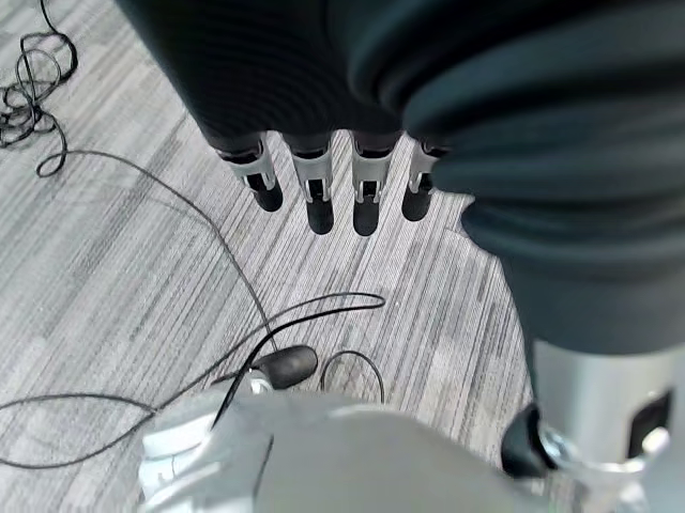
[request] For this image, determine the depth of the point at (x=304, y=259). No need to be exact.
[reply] Approximately 61 centimeters.
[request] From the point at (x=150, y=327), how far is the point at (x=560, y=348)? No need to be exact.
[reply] Approximately 61 centimeters.
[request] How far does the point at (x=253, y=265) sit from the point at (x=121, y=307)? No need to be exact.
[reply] Approximately 22 centimeters.
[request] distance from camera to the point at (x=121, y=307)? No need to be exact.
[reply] Approximately 56 centimeters.
